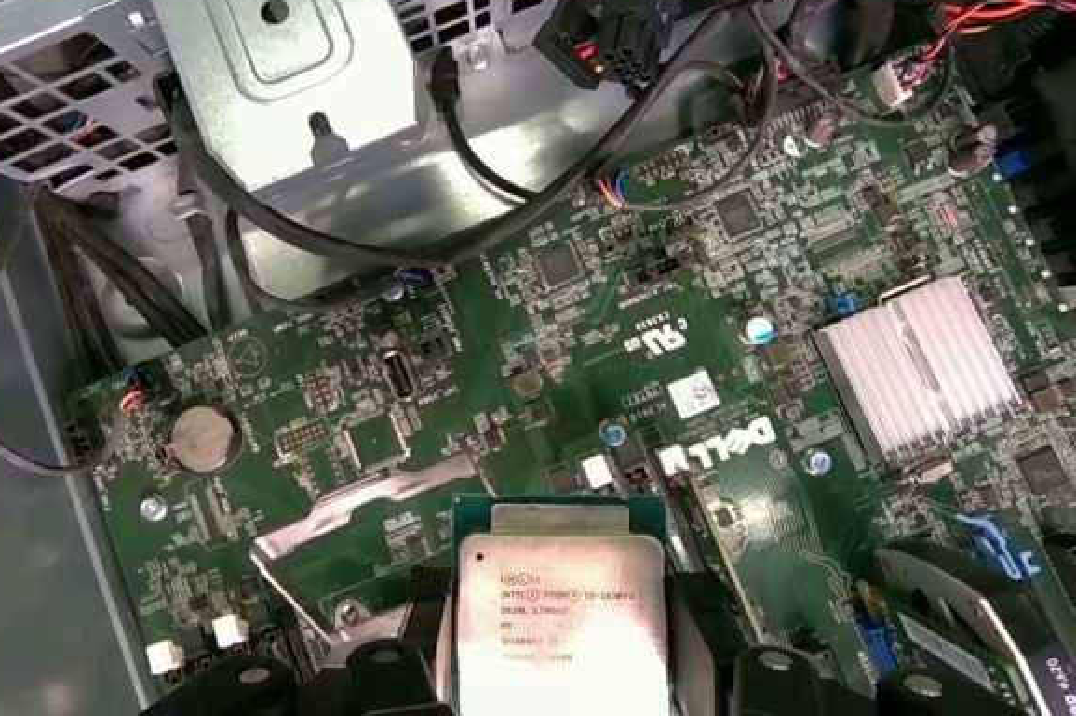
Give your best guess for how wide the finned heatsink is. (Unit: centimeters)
4.6
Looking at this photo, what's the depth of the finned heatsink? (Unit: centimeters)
21.4
